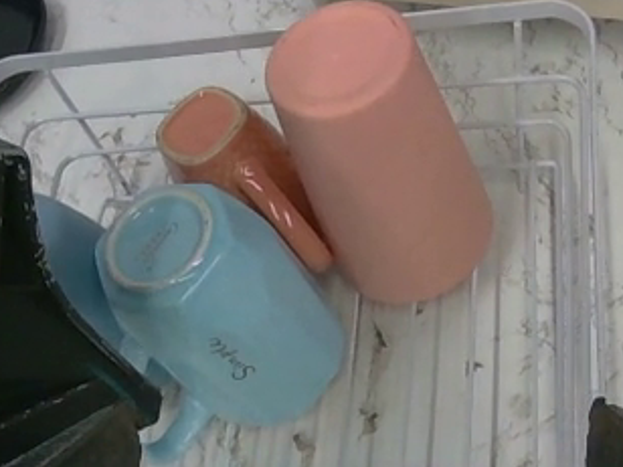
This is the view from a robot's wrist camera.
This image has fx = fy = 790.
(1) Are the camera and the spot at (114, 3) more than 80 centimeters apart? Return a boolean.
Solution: false
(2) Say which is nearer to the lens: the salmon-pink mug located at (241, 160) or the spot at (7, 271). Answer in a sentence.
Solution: That's the spot at (7, 271).
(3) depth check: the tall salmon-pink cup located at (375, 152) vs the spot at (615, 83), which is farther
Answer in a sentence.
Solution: That would be the spot at (615, 83).
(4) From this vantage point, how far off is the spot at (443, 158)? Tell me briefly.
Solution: 33.2 centimeters, roughly.
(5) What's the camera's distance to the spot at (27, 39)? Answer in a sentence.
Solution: The spot at (27, 39) sits about 59.8 centimeters away.
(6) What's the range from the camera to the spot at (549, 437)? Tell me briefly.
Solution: Close to 36.2 centimeters.
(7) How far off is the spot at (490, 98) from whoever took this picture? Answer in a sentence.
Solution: Its depth is about 47.3 centimeters.
